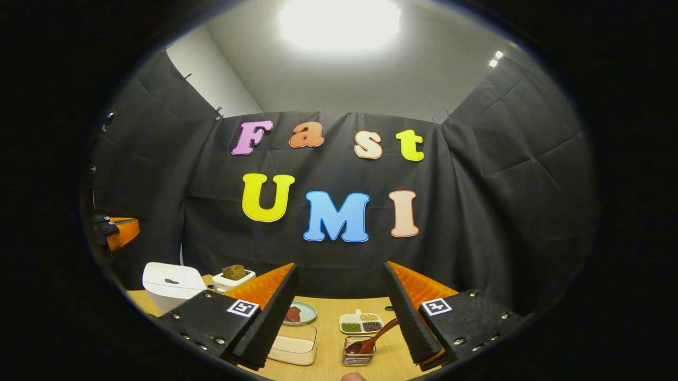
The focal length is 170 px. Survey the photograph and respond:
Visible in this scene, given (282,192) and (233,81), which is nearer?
(282,192)

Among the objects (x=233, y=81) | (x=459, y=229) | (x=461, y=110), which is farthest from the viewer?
(x=233, y=81)

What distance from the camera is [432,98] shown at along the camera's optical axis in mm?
1822

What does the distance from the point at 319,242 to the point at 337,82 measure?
7.590ft

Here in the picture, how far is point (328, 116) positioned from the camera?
115.1cm

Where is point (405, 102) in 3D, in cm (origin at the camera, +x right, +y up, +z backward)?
(96.5, 152.4, -205.5)

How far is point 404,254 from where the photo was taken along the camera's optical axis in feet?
2.802

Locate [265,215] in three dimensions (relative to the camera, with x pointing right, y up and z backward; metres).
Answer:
(-0.423, -0.139, -0.896)

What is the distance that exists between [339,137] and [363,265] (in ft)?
2.999

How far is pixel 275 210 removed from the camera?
0.908m

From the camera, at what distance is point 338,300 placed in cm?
68.1

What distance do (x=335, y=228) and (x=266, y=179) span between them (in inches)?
20.72

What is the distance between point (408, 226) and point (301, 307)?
0.736 metres

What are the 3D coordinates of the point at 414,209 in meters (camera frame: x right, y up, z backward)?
(0.444, -0.107, -0.950)

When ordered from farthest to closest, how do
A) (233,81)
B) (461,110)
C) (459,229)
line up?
1. (233,81)
2. (461,110)
3. (459,229)

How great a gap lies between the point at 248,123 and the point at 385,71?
5.965 ft

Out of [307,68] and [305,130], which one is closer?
[305,130]

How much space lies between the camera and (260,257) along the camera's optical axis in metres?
0.839

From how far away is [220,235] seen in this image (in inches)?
33.01

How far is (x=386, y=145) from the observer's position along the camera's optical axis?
110.6cm

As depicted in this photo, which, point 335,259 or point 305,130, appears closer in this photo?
point 335,259

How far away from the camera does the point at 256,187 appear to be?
941 mm

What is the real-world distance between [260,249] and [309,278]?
1.080 feet
